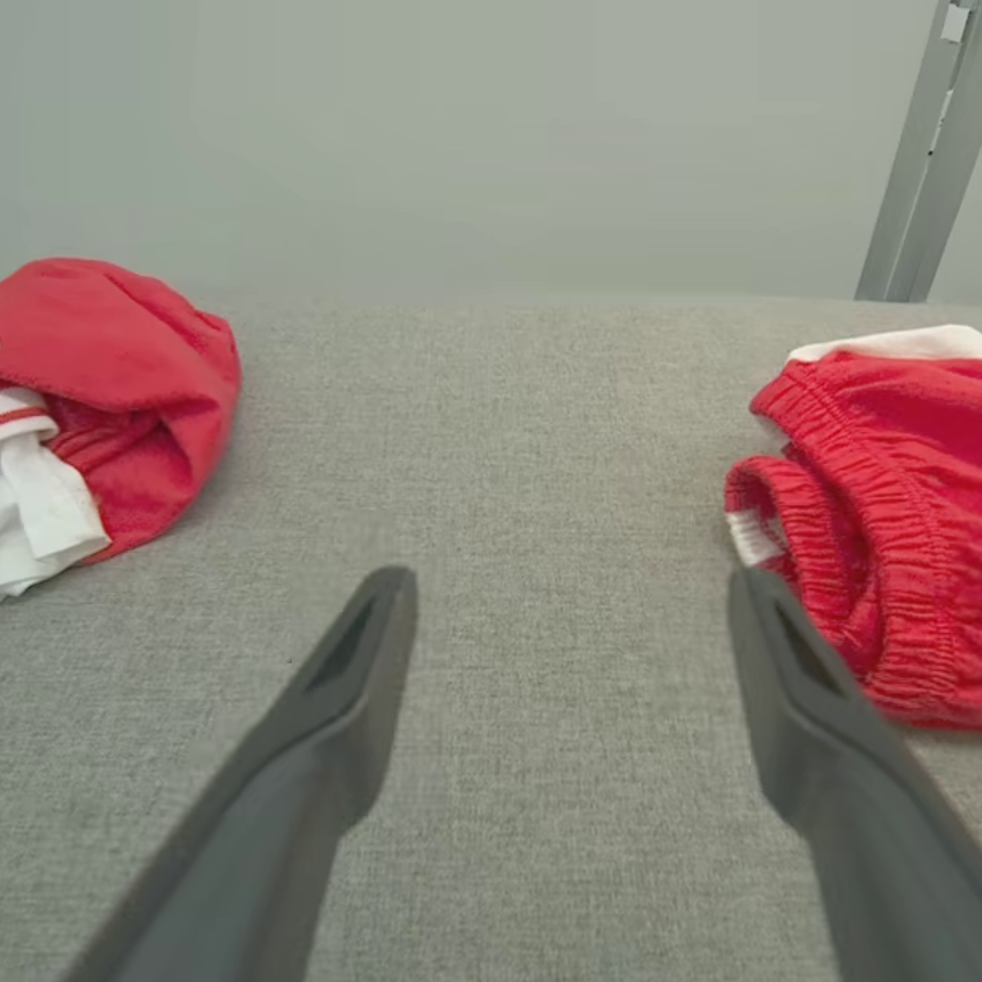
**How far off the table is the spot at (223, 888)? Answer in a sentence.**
Its height is 10.8cm.

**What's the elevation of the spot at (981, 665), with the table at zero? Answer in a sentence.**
Its height is 2.5cm.

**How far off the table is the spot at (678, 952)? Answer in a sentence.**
It's 0.0cm up.

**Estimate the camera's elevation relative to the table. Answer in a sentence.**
The camera is at 17.3cm.

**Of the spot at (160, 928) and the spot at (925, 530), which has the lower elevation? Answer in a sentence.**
The spot at (925, 530) is lower.

